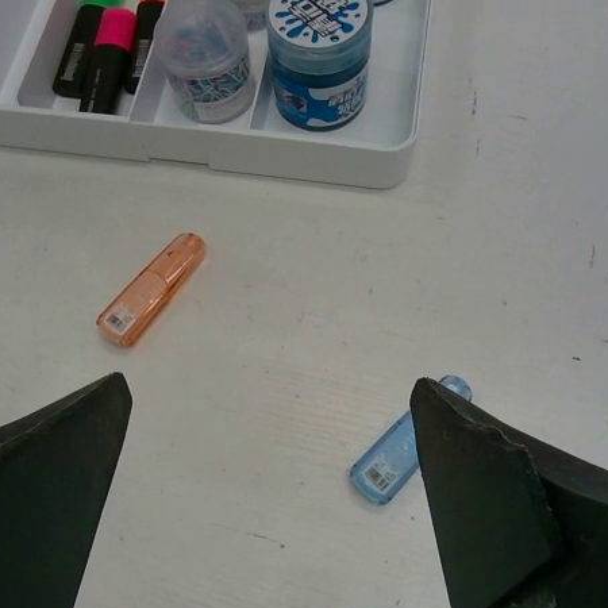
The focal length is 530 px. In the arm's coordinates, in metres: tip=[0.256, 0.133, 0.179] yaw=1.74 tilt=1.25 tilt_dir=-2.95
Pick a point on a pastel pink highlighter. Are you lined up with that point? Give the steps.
Pastel pink highlighter: pixel (115, 41)
Going straight down, the gripper lands at: (303, 461)
Gap right in the image ~ -0.132 m
Gap up in the image ~ 0.290 m
Image right, in the arm's axes = (cos(yaw), sin(yaw)) = (cos(1.74), sin(1.74)) = (-0.168, 0.986)
Image up, in the arm's axes = (-sin(yaw), cos(yaw)) = (-0.986, -0.168)
Move = gap right * image right + gap up * image up = -0.132 * (-0.168, 0.986) + 0.290 * (-0.986, -0.168) = (-0.264, -0.179) m
New position = tip + move = (0.256, 0.133) + (-0.264, -0.179) = (-0.008, -0.046) m
Length of the move = sqrt((-0.264)**2 + (-0.179)**2) = 0.319 m
Lined up (within 0.02 m)? 0.319 >= 0.02, so no
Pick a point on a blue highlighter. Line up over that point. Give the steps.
Blue highlighter: pixel (388, 465)
Going straight down, the gripper lands at: (303, 461)
Gap right in the image ~ 0.046 m
Gap up in the image ~ -0.004 m
Image right, in the arm's axes = (cos(yaw), sin(yaw)) = (cos(1.74), sin(1.74)) = (-0.168, 0.986)
Image up, in the arm's axes = (-sin(yaw), cos(yaw)) = (-0.986, -0.168)
Move = gap right * image right + gap up * image up = 0.046 * (-0.168, 0.986) + (-0.004) * (-0.986, -0.168) = (-0.004, 0.046) m
New position = tip + move = (0.256, 0.133) + (-0.004, 0.046) = (0.252, 0.179) m
Length of the move = sqrt((-0.004)**2 + 0.046**2) = 0.046 m
Already lined up (within 0.02 m)? 0.046 >= 0.02, so no
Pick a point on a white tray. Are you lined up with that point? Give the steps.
White tray: pixel (0, 81)
Going straight down, the gripper lands at: (303, 461)
Gap right in the image ~ -0.226 m
Gap up in the image ~ 0.278 m
Image right, in the arm's axes = (cos(yaw), sin(yaw)) = (cos(1.74), sin(1.74)) = (-0.168, 0.986)
Image up, in the arm's axes = (-sin(yaw), cos(yaw)) = (-0.986, -0.168)
Move = gap right * image right + gap up * image up = -0.226 * (-0.168, 0.986) + 0.278 * (-0.986, -0.168) = (-0.236, -0.270) m
New position = tip + move = (0.256, 0.133) + (-0.236, -0.270) = (0.020, -0.137) m
Length of the move = sqrt((-0.236)**2 + (-0.270)**2) = 0.359 m
Lined up (within 0.02 m)? 0.359 >= 0.02, so no
